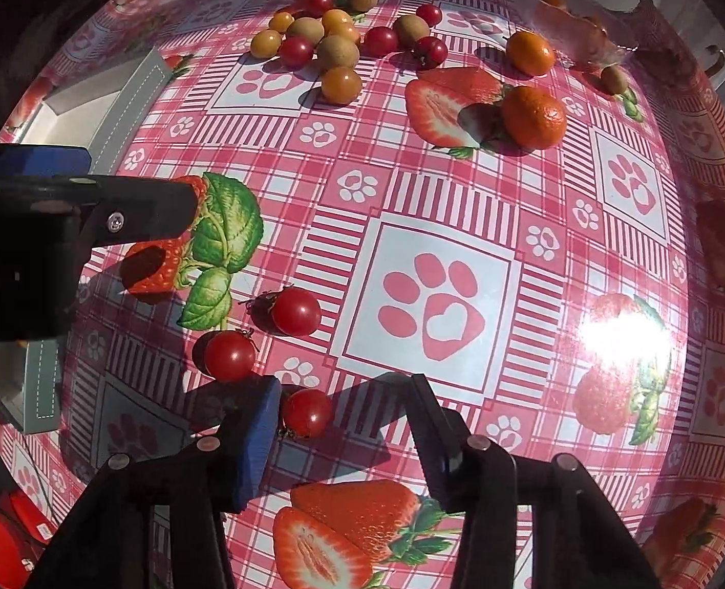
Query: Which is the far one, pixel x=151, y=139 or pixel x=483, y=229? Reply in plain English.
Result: That would be pixel x=151, y=139.
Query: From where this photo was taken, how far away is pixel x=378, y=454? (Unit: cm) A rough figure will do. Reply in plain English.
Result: It's about 12cm away.
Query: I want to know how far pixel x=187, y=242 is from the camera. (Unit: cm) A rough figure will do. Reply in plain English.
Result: That's 15cm.
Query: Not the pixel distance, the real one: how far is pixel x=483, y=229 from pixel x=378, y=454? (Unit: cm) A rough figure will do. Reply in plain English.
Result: I get 11cm.
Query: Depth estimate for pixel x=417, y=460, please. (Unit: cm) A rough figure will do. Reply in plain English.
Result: About 12cm.
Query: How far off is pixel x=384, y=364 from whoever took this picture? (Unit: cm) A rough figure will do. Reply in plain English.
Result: Roughly 13cm from the viewpoint.
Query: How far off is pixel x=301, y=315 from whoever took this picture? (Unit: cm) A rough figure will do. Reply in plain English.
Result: The camera is 12cm from pixel x=301, y=315.
